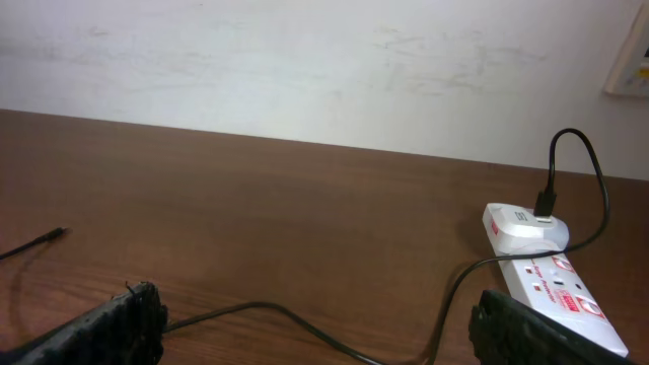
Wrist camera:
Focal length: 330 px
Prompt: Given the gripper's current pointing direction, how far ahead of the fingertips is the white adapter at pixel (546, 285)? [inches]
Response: 6.4 inches.

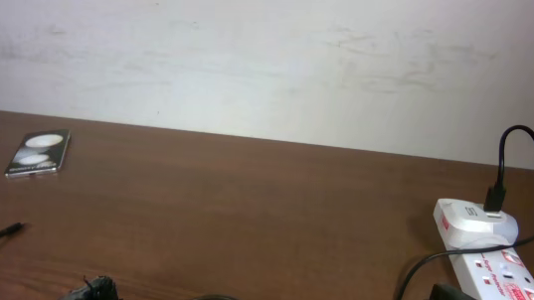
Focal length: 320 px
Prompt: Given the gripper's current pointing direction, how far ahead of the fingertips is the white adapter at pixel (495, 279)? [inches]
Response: 6.4 inches.

